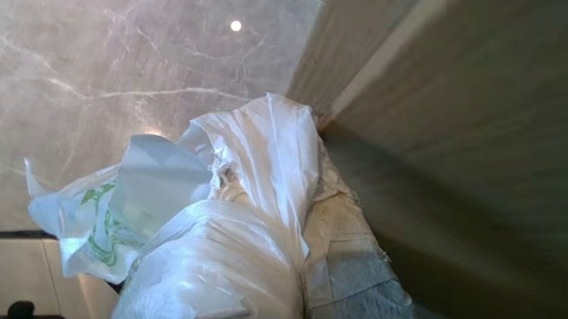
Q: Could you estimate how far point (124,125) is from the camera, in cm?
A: Its depth is about 79.7 cm.
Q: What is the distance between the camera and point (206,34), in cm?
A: About 84.4 cm.
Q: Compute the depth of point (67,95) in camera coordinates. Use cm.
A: Approximately 79.2 cm.
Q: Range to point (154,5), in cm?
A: Looks like 83.9 cm.
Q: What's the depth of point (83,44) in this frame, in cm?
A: The camera is 81.0 cm from point (83,44).
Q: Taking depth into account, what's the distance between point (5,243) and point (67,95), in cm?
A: roughly 37.1 cm
